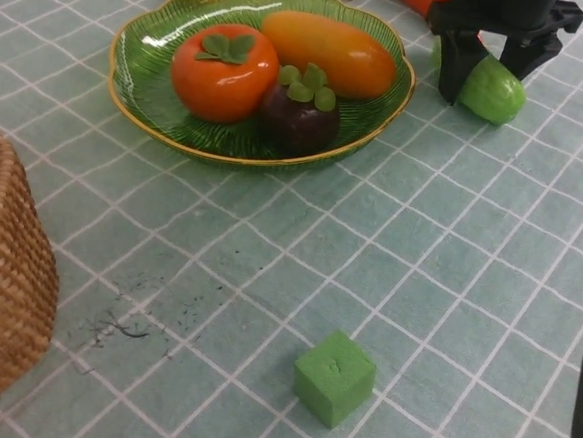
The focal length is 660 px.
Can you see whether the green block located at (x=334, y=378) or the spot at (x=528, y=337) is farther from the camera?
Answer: I'd go with the spot at (x=528, y=337).
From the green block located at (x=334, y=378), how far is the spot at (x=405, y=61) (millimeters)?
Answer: Just about 314 millimeters.
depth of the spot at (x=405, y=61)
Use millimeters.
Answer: It's 577 millimeters away.
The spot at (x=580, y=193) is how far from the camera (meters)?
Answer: The spot at (x=580, y=193) sits about 0.548 meters away.
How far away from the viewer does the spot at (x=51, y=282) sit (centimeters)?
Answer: It's roughly 42.1 centimeters from the lens.
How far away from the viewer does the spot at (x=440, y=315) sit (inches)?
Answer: It's about 17.9 inches away.
